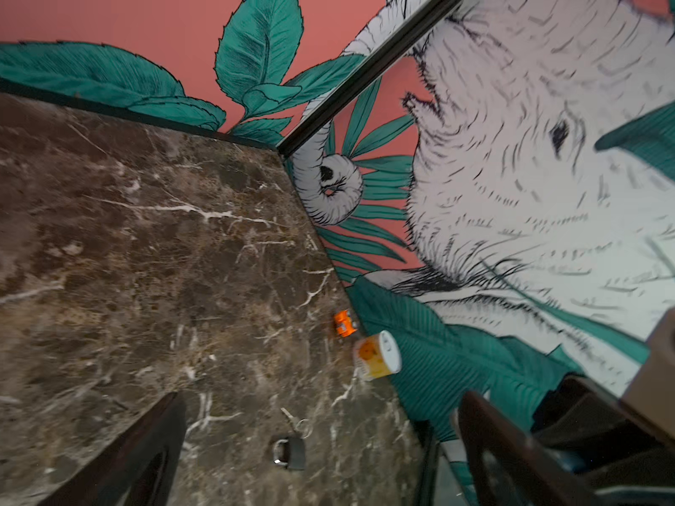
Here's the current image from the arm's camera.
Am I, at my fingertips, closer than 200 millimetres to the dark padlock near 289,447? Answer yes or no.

no

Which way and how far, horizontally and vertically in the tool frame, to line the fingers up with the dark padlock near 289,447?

34 millimetres to the left and 279 millimetres down

